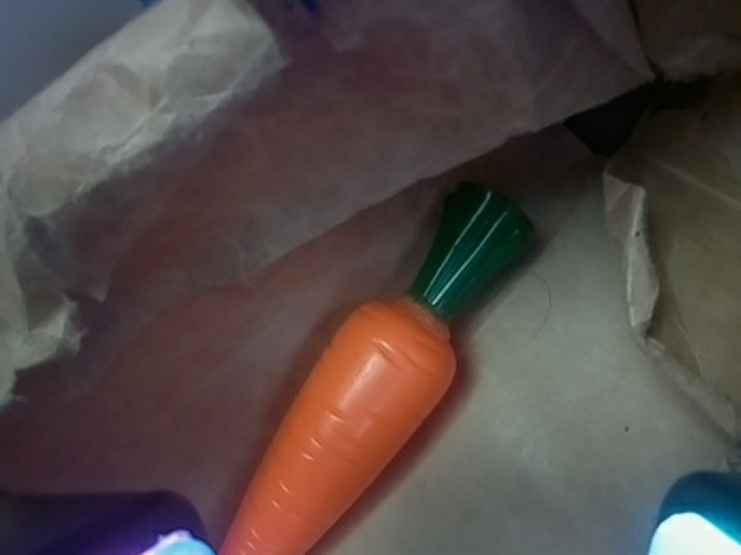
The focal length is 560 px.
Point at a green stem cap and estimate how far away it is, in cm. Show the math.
Pixel: (482, 234)
Endpoints: (414, 296), (509, 201)
Size in pixels = √((509 - 414)² + (296 - 201)²) = 134 px
Physical size ≈ 3.1 cm
Distance = focal length · physical size / size in pixels = 560 · 3.1 / 134 = 13.0 cm
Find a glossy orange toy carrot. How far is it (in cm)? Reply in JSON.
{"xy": [386, 369], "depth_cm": 12.4}
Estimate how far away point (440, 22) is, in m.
0.07
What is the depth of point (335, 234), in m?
0.14
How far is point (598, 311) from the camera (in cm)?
13.6
